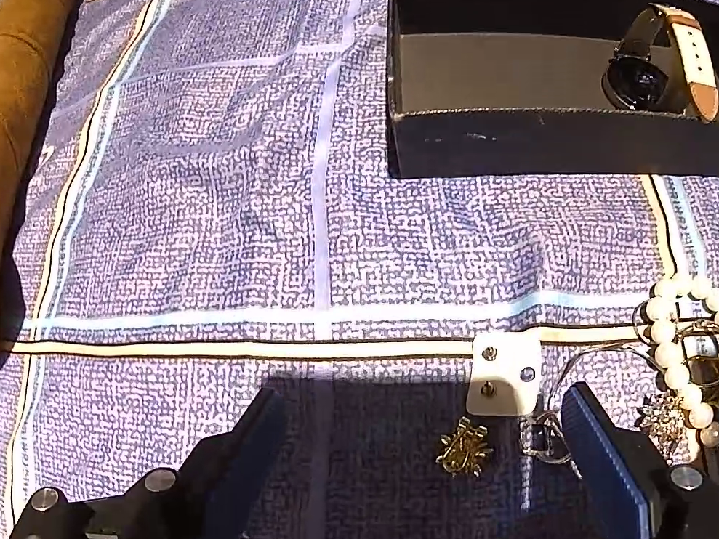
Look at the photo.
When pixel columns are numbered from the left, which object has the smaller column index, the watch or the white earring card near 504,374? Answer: the white earring card
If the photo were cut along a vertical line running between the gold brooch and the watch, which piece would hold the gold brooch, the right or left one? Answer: left
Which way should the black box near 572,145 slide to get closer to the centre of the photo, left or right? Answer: left
